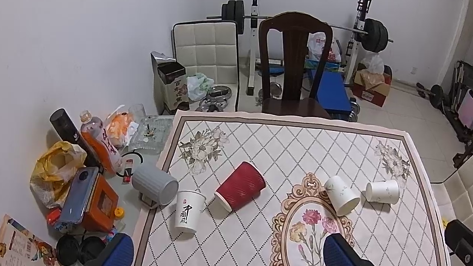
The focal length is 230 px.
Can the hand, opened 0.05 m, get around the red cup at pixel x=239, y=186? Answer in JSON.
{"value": false}
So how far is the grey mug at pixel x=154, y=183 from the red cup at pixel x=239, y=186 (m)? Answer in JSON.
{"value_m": 0.210}
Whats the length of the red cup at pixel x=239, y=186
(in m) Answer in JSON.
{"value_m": 0.120}
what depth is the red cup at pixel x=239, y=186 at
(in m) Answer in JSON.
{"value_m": 0.552}
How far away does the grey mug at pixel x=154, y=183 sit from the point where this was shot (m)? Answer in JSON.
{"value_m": 0.557}
